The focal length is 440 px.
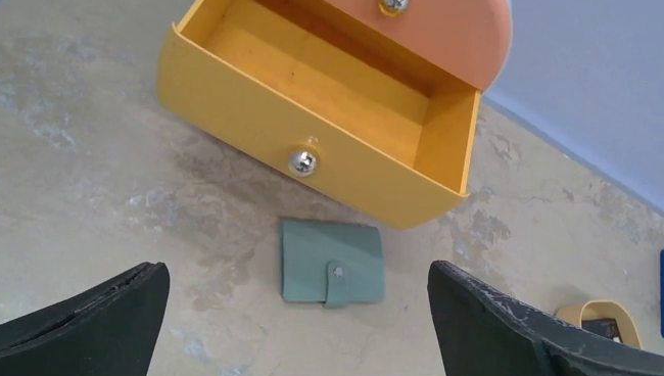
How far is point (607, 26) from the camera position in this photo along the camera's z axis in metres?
0.52

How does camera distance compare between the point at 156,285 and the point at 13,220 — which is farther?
the point at 13,220

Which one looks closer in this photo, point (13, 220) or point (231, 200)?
point (13, 220)

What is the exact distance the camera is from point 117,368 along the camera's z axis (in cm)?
10.7

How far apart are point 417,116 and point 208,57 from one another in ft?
0.71

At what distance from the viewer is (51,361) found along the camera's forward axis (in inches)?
3.16

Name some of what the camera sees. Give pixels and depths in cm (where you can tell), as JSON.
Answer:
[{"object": "card holder", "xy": [331, 263], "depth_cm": 41.3}, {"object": "yellow drawer", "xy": [319, 103]}]

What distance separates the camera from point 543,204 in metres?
0.61

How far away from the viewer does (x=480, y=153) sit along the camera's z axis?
59.3cm

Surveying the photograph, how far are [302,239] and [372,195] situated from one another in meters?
0.11

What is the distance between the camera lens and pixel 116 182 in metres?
0.38

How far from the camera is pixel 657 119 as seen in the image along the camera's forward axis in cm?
60.5

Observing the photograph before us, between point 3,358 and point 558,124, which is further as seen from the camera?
point 558,124

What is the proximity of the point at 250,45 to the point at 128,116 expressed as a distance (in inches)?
5.37

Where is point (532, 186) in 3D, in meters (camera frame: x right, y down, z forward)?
(0.277, -0.002, 0.613)

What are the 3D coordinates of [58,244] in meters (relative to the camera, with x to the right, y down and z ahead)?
(-0.216, 0.045, 0.337)

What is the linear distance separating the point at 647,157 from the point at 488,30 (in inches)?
20.39

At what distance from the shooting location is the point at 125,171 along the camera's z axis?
38.2 cm
